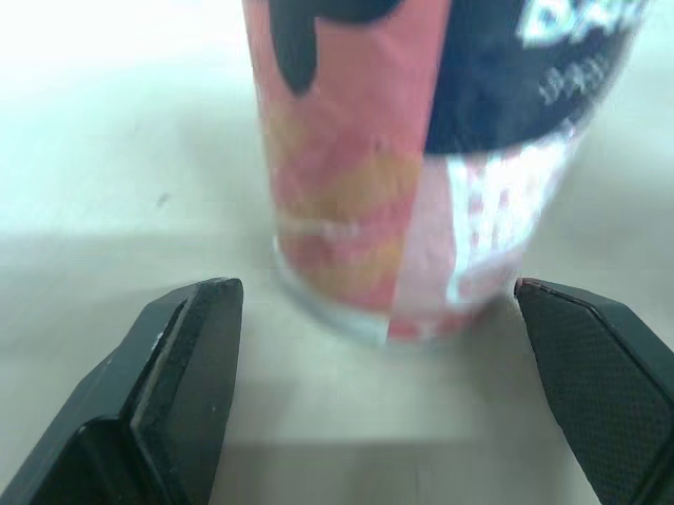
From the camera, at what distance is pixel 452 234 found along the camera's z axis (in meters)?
0.072

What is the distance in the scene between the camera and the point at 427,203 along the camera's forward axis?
0.067 metres

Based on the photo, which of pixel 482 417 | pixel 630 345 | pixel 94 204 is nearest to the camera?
pixel 630 345

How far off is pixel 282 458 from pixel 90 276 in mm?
72

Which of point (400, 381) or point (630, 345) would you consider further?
point (400, 381)

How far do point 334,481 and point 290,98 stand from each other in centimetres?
7.0

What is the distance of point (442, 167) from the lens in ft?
0.203

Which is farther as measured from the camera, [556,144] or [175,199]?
[175,199]

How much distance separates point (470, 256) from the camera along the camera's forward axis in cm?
7.7

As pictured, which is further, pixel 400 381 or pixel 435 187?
pixel 400 381

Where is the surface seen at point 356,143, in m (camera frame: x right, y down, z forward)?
(0.003, -0.017, 0.062)

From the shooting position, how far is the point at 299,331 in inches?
3.92

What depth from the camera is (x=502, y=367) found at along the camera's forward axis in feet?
0.308

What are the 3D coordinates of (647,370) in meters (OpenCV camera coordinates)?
(0.046, 0.017, 0.061)

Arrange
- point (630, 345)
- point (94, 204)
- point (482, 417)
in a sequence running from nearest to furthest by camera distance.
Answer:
point (630, 345) → point (482, 417) → point (94, 204)

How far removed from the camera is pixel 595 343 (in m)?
0.070

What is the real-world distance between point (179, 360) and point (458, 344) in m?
0.063

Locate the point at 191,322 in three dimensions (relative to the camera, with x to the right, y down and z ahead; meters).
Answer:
(-0.025, 0.012, 0.069)

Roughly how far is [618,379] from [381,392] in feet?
0.145

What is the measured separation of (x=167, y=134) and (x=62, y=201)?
0.044 metres

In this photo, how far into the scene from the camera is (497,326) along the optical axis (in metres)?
0.100

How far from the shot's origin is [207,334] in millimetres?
73

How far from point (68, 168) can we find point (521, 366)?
155 millimetres
